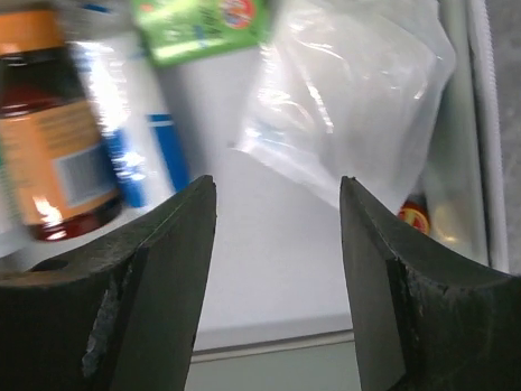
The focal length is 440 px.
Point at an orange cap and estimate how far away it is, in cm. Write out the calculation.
Position in the image: (22, 30)
Endpoints: (17, 13), (23, 51)
Apparent size = sqrt((23 - 17)^2 + (51 - 13)^2) = 38 px
Real size: about 1.6 cm
Distance from the camera = focal length * real size / apparent size = 440 * 1.6 / 38 = 18.5 cm
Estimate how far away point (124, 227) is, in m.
0.098
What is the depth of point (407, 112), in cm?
16.9
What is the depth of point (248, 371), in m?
0.239
